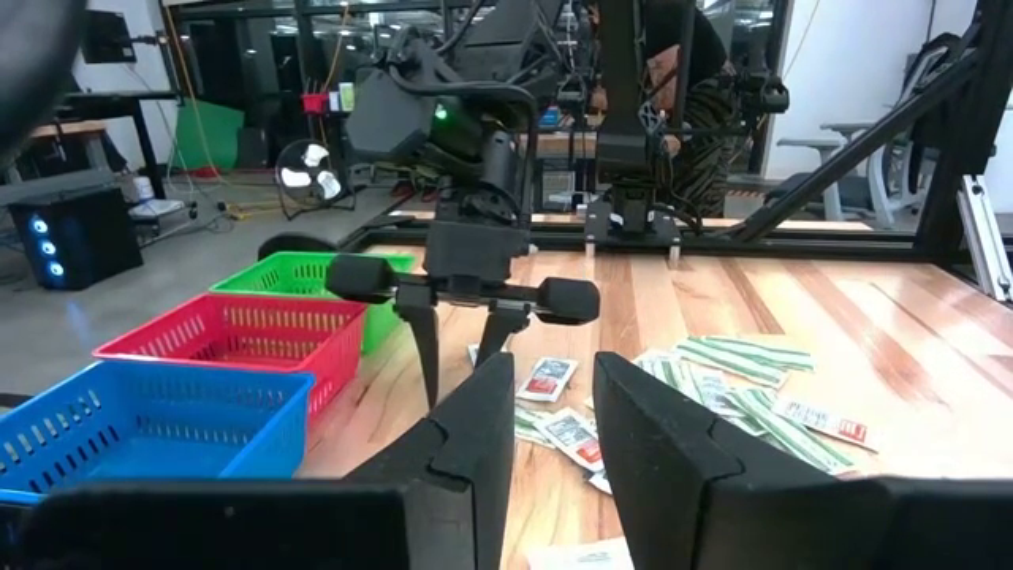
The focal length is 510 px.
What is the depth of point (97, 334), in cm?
234.1
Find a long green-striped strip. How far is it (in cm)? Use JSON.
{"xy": [694, 350], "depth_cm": 43.7}
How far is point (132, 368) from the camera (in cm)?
32.8
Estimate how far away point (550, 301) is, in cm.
35.3
